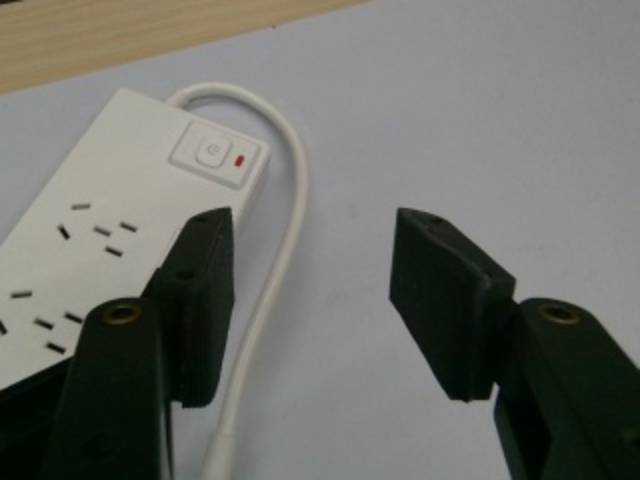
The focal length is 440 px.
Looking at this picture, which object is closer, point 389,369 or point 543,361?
point 543,361

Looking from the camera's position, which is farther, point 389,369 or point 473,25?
point 473,25

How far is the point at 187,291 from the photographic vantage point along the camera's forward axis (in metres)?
0.076

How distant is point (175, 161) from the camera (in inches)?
7.92

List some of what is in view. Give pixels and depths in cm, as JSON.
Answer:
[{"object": "white power strip", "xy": [89, 249], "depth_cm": 17.6}, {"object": "push switch", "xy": [211, 153], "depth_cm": 20.6}]

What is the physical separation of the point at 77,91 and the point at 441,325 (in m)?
0.241

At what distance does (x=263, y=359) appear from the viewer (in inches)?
7.73

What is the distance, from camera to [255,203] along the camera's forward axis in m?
0.221

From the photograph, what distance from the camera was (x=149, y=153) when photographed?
20.1cm

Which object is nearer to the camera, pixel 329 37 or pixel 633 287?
pixel 633 287

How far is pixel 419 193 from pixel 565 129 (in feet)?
0.418

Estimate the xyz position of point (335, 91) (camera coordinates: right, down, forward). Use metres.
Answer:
(0.009, -0.095, 0.278)

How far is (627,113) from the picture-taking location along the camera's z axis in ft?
1.070

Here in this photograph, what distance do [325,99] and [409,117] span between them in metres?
0.055

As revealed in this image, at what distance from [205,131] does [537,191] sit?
0.201 m

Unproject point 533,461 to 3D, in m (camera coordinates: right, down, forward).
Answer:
(0.032, 0.033, 0.067)

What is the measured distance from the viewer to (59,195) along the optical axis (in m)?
0.183

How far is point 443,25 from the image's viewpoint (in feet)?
1.079
